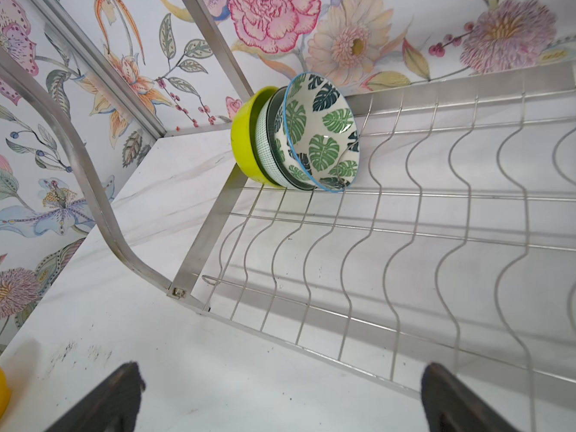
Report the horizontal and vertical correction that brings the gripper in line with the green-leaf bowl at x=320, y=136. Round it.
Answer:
2 inches right; 0 inches up
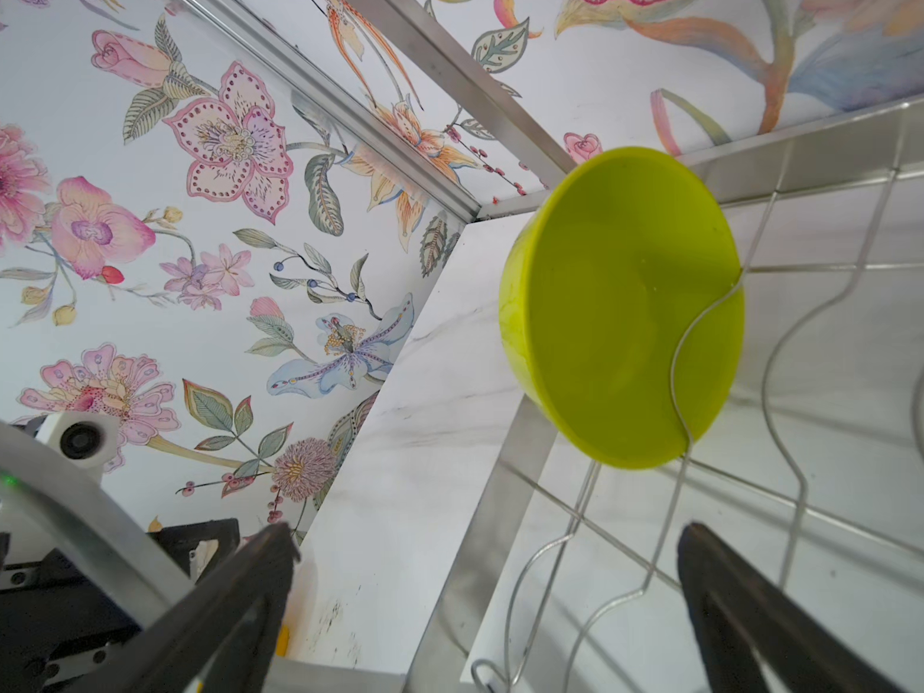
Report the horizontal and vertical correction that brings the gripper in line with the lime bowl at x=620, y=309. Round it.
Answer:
3 inches right; 0 inches up
